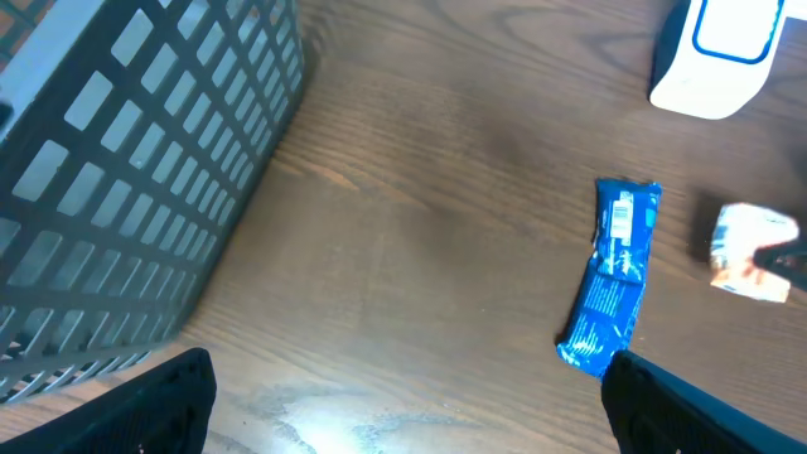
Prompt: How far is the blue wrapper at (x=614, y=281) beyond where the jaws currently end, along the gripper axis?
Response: 24.5 centimetres

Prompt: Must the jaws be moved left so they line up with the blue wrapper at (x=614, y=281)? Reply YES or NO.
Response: NO

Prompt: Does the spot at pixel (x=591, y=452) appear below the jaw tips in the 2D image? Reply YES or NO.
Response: YES

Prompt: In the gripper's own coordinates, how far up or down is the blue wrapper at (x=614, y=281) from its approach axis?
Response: 13.8 centimetres down

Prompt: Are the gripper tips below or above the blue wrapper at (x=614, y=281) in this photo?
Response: below

